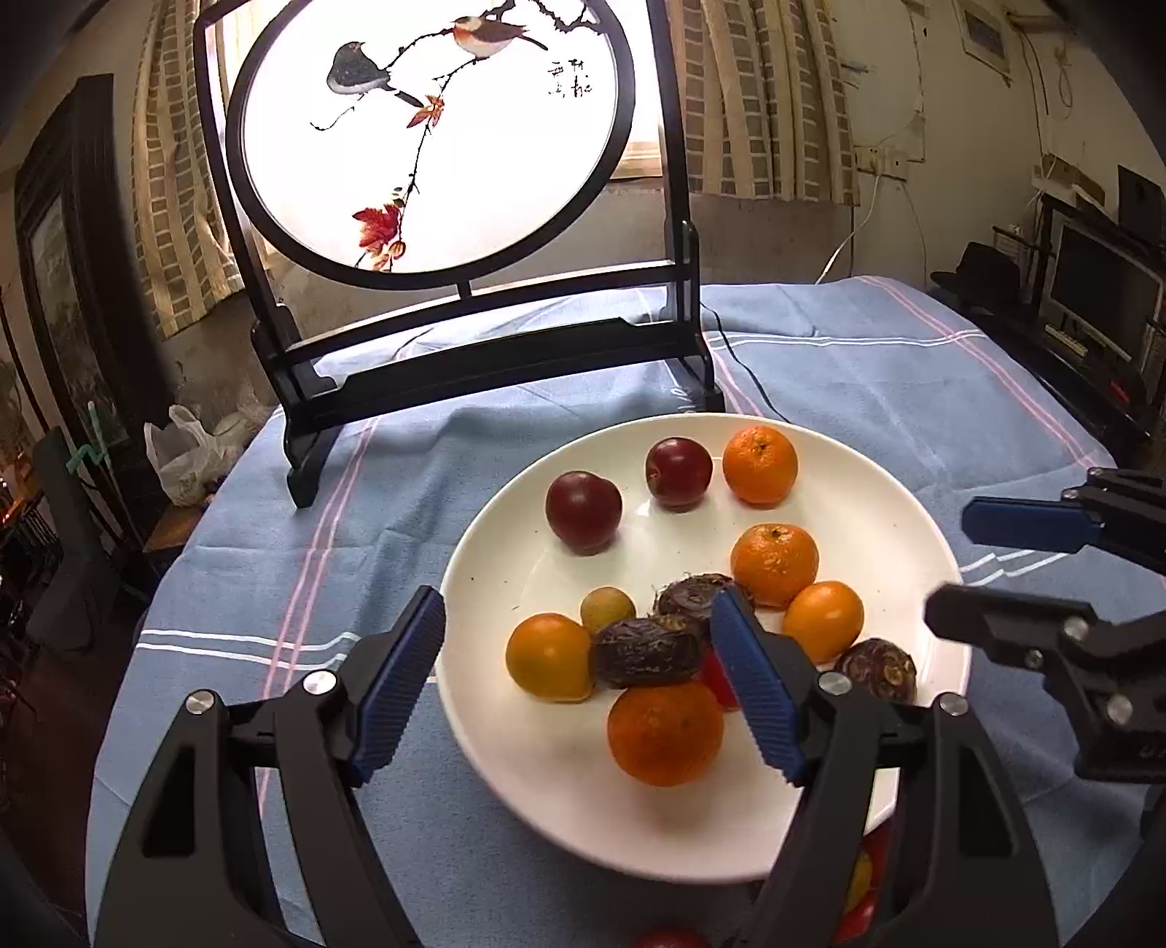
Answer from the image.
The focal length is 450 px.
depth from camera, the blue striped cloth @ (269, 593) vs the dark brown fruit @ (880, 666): farther
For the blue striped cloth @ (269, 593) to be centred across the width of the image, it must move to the right.
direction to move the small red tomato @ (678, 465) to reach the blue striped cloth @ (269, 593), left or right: left
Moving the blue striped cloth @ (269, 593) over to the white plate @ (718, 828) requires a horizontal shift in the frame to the right.
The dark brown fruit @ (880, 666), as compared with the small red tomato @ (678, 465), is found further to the right in the image.
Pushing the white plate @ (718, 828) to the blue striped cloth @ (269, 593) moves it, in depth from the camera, farther
